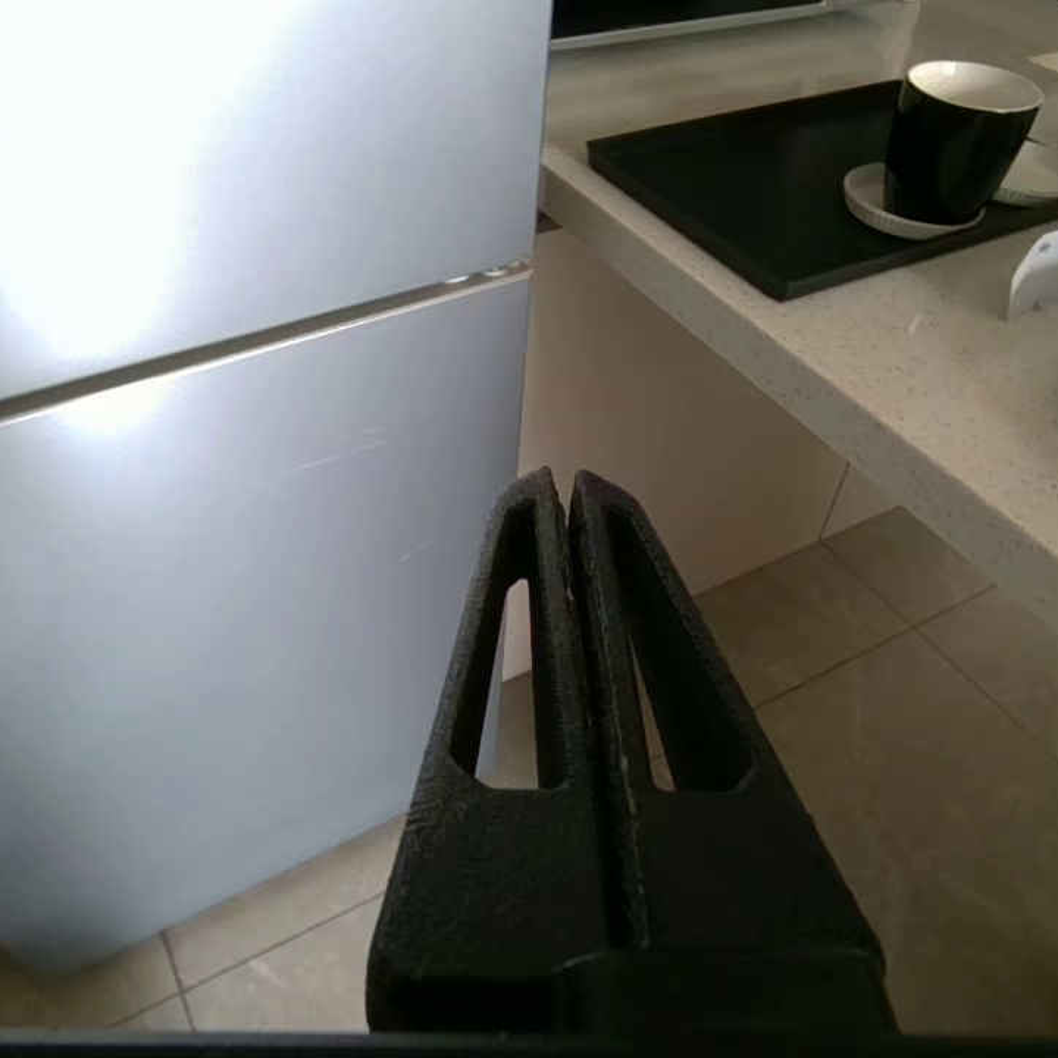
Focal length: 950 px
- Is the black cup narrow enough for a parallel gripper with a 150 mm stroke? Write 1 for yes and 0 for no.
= 1
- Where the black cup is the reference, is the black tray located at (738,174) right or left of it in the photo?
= left
